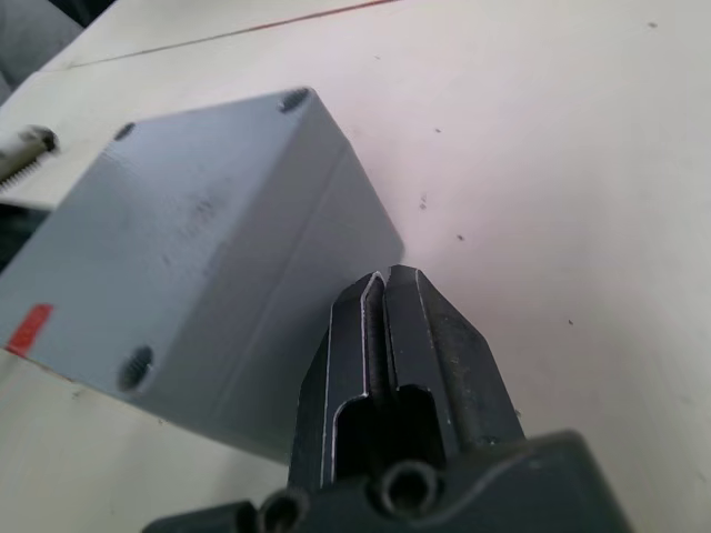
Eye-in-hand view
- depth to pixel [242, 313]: 3 inches
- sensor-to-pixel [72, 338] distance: 3 inches
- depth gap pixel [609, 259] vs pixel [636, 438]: 1 inch
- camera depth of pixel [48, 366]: 3 inches
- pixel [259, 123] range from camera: 3 inches
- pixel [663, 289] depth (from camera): 4 inches
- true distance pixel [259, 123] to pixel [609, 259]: 3 inches
